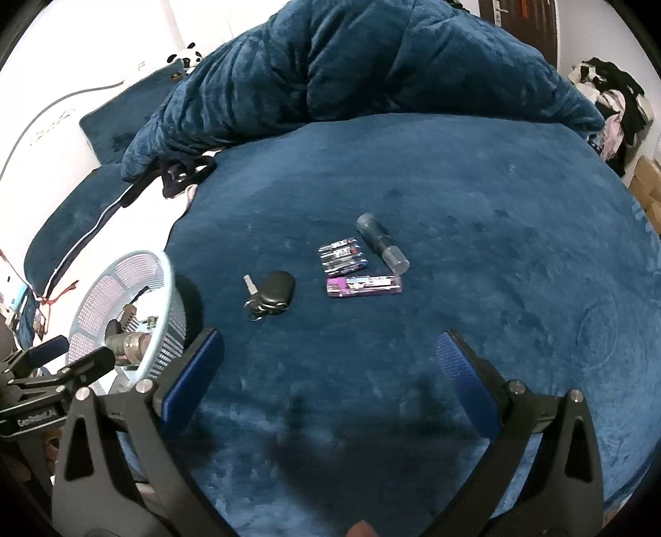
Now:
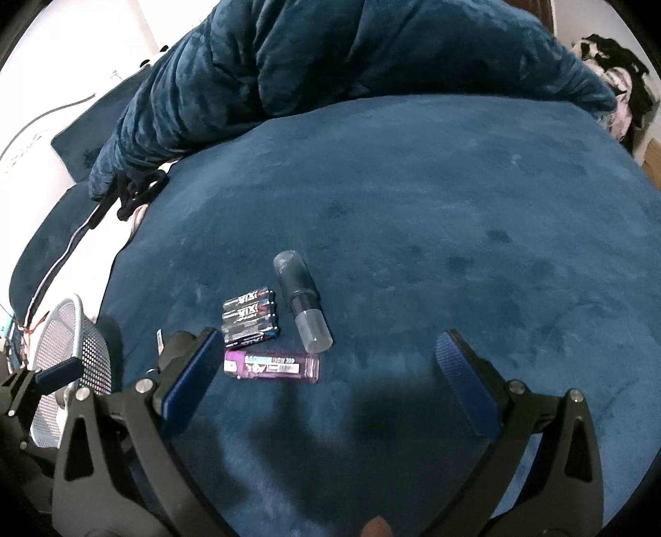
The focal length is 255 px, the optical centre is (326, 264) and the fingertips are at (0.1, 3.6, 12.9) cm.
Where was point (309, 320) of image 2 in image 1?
[393, 252]
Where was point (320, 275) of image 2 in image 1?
[391, 231]
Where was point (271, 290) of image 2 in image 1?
[357, 240]
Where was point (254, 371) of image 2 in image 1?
[355, 288]
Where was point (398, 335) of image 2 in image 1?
[448, 262]
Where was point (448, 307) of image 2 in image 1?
[476, 249]
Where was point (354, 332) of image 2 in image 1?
[421, 262]
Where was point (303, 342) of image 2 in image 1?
[390, 266]
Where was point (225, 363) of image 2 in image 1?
[328, 287]
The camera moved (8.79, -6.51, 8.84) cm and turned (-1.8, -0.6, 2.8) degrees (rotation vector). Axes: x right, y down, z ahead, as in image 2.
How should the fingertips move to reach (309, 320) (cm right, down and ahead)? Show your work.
In image 1: (393, 252)
Lens distortion: small
Corrected for the turn = (393, 252) rotated by (1.8, 0.6, -2.8) degrees = (395, 241)
Parallax in x = 395 - 309 = 86 px
Pixels from centre = 395 - 326 = 69 px
Depth = (focal length * move right - pixels from centre * move ahead) / parallax = (255 * 8.79 - 69 * 8.84) / 86 = (2241.45 - 609.96) / 86 = 1631.49 / 86 = 19.0 cm
Right of the camera = (x - centre x) * depth / focal length = (309 - 326) * 19.0 / 255 = -1.3 cm
Down from the camera = (y - centre y) * depth / focal length = (320 - 264) * 19.0 / 255 = 4.2 cm
From the fingertips = (right, down, depth) - fingertips = (-1.3, 4.2, 19.0) - (0.1, 3.6, 12.9) = (-1.4, 0.6, 6.1) cm
Between the fingers? no
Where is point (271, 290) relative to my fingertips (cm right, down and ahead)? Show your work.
In image 1: (357, 240)
Lens distortion: small
Corrected for the turn = (357, 240) rotated by (1.8, 0.6, -2.8) degrees = (358, 230)
Parallax in x = 358 - 271 = 87 px
Pixels from centre = 358 - 326 = 32 px
Depth = (focal length * move right - pixels from centre * move ahead) / parallax = (255 * 8.79 - 32 * 8.84) / 87 = (2241.45 - 282.88) / 87 = 1958.57 / 87 = 22.5 cm
Right of the camera = (x - centre x) * depth / focal length = (271 - 326) * 22.5 / 255 = -4.9 cm
Down from the camera = (y - centre y) * depth / focal length = (290 - 264) * 22.5 / 255 = 2.3 cm
From the fingertips = (right, down, depth) - fingertips = (-4.9, 2.3, 22.5) - (0.1, 3.6, 12.9) = (-5.0, -1.3, 9.6) cm
Between the fingers? no
